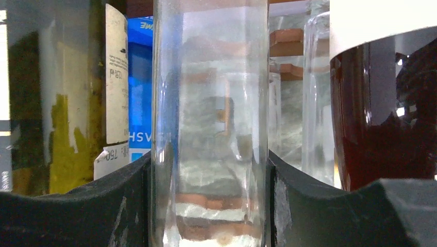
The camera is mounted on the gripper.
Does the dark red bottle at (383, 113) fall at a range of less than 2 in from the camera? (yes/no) No.
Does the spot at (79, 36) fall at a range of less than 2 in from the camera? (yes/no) No.
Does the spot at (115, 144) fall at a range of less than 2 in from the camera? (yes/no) No.
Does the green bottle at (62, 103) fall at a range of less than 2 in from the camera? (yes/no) No.
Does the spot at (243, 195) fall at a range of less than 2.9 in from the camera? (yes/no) No.
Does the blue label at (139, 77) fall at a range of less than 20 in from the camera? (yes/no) Yes.
